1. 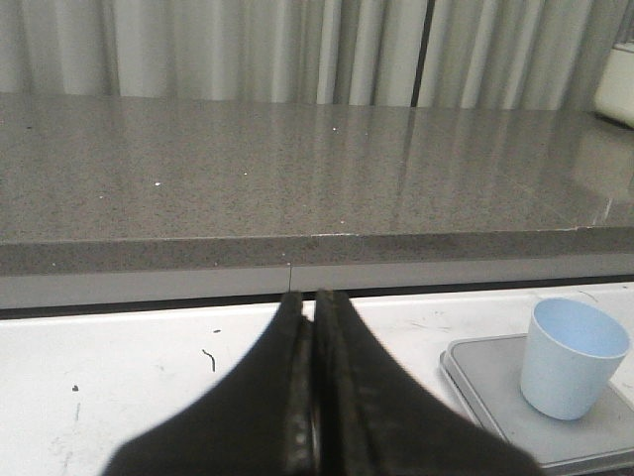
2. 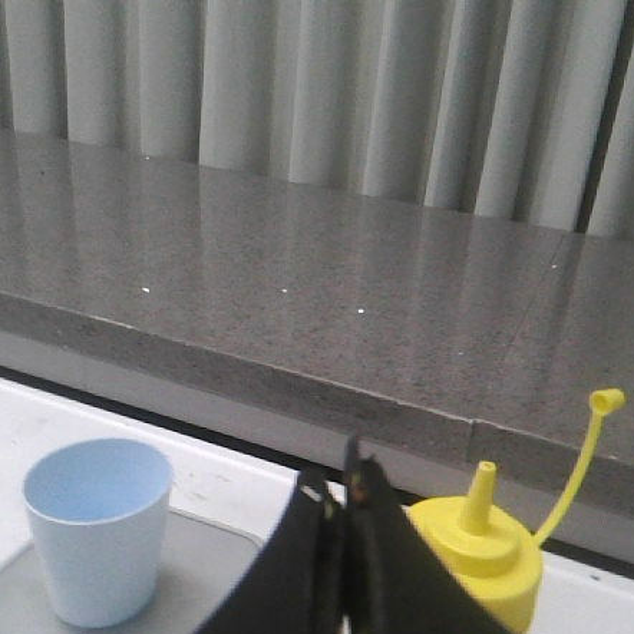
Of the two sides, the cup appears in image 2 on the left.
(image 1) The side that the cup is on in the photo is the right.
